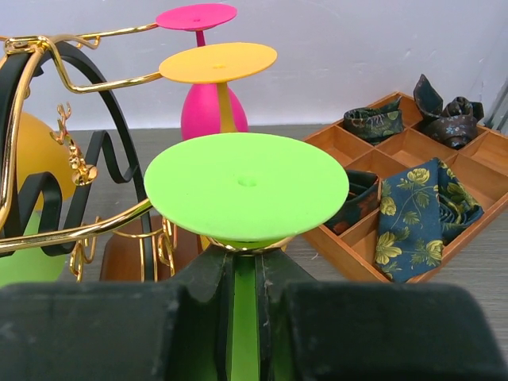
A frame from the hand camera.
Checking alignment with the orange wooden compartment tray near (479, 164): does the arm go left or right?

Right.

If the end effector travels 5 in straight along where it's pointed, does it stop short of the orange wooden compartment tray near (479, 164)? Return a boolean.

True

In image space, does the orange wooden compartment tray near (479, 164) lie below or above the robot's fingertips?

Above.

